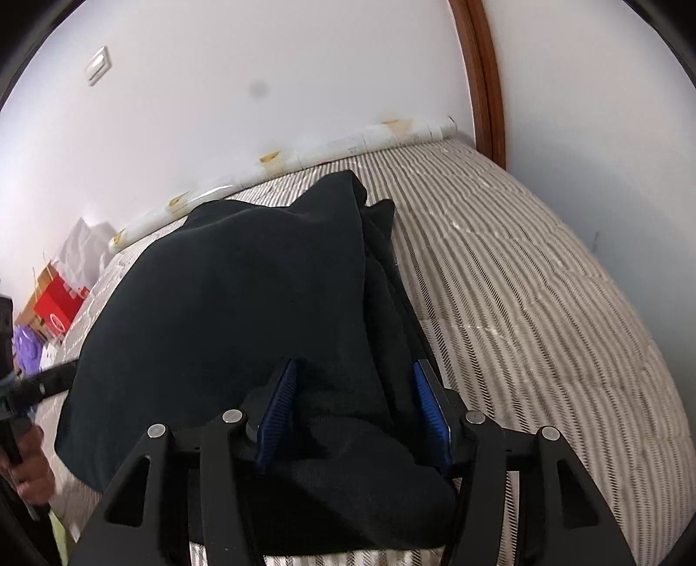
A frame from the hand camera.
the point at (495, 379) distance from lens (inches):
5.3
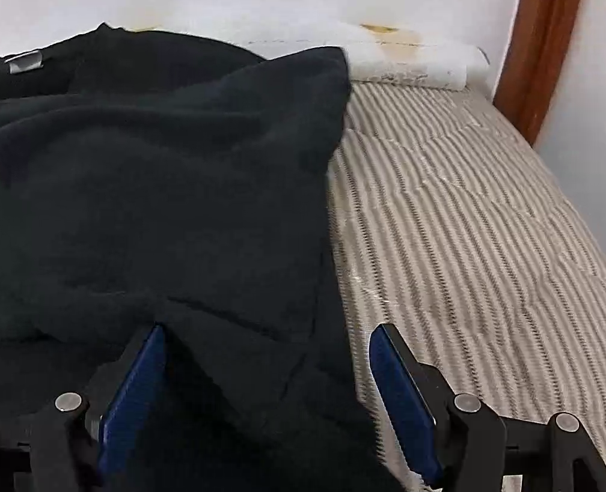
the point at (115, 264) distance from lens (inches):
5.7
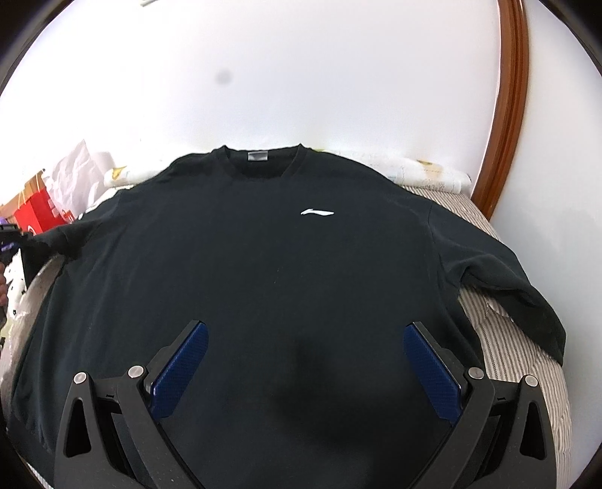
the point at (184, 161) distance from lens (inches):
15.7
